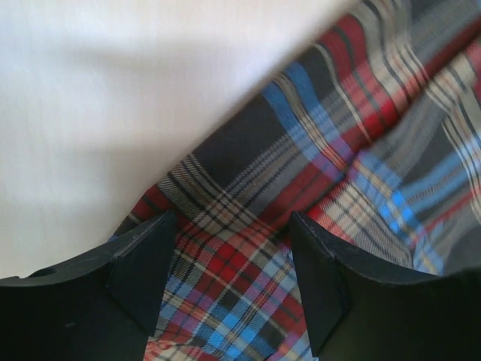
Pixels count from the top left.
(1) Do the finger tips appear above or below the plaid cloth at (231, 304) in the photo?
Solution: above
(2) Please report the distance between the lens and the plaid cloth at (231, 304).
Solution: 15.7 centimeters
